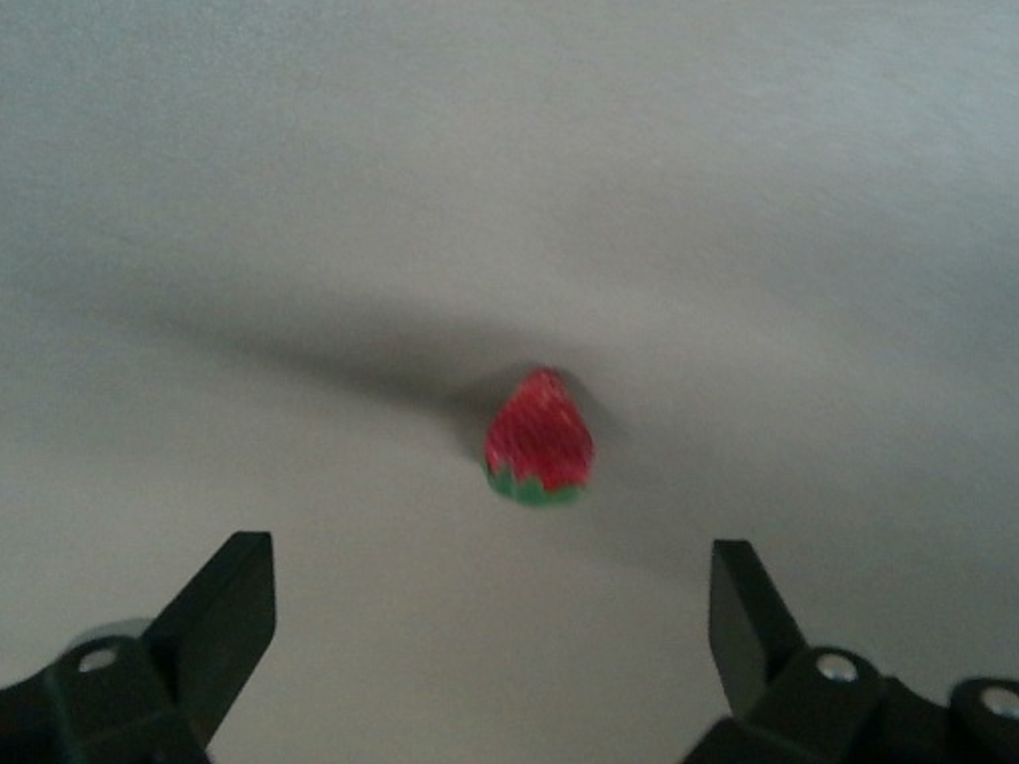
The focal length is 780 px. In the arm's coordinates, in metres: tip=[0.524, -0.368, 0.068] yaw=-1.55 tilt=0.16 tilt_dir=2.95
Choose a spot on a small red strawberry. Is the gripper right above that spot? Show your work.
Small red strawberry: at (538, 438)
Going straight down, the gripper lands at: (510, 471)
Error right in the picture: about 0.008 m
Error up in the picture: about 0.010 m
Picture right, in the arm's axes = (cos(yaw), sin(yaw)) = (cos(-1.55), sin(-1.55)) = (0.021, -1.000)
Picture up, in the arm's axes = (-sin(yaw), cos(yaw)) = (1.000, 0.021)
Move = error right * picture right + error up * picture up = 0.008 * (0.021, -1.000) + 0.010 * (1.000, 0.021) = (0.010, -0.008) m
Goal = tip + move = (0.524, -0.368) + (0.010, -0.008) = (0.534, -0.376) m
Length of the move = sqrt(0.010^2 + (-0.008)^2) = 0.013 m
Lined up (within 0.02 m)? 0.013 < 0.02, so yes
